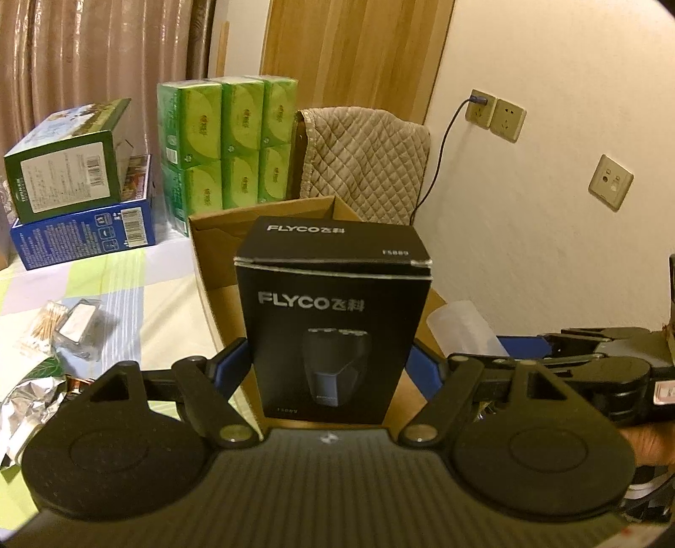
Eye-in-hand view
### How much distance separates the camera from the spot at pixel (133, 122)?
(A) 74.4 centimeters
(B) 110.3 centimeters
B

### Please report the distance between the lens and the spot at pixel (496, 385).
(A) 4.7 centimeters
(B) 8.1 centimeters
B

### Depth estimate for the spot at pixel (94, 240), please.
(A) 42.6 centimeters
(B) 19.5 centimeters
A

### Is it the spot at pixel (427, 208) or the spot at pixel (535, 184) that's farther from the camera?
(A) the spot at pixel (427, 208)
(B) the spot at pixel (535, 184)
A

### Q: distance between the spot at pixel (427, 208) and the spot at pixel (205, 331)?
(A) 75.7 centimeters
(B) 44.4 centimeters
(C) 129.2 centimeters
A

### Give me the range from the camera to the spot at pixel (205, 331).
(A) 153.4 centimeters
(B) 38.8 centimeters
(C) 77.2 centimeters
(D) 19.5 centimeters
B

